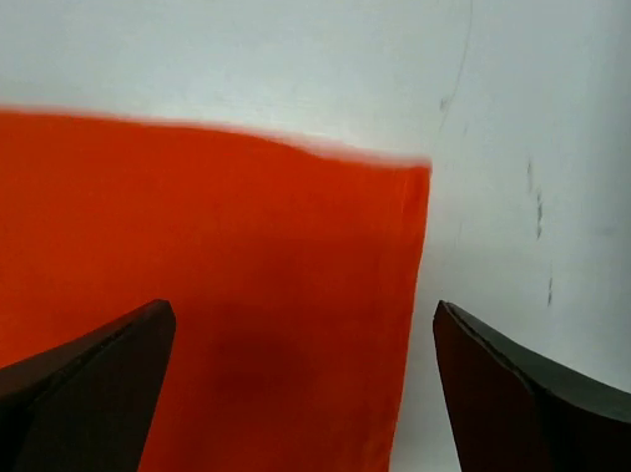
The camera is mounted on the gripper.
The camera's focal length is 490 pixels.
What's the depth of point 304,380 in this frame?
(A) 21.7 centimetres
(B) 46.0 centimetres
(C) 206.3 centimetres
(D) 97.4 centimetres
A
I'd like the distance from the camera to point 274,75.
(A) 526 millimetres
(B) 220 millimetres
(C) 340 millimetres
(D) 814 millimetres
B
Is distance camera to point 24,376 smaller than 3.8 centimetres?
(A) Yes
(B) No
B
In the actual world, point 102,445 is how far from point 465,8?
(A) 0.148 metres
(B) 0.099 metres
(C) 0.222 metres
C
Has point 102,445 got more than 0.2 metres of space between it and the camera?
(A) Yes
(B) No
B
